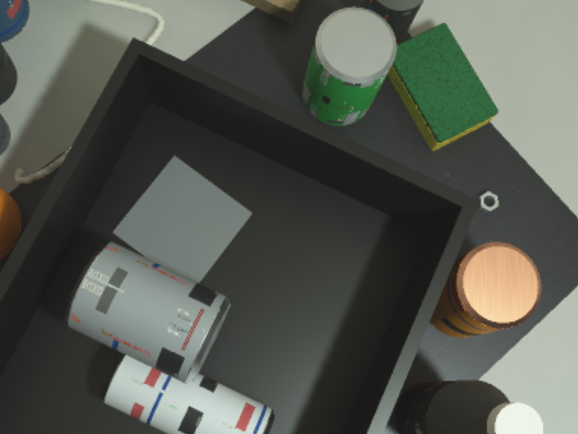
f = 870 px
> Tell me which of the spot at pixel (486,172) and the bottle near (466,422) sits nearer to the lens.
bottle near (466,422)
> Is the spot at pixel (545,116) at less than 46 cm from the camera? (Y/N)
N
> If I'm looking through this camera, how far away is the spot at pixel (305,9)? Use cm.
82.4
> How far would I have to move to get from the spot at pixel (545,116) to the bottle near (466,422) in a straight line? Use cm.
35.4
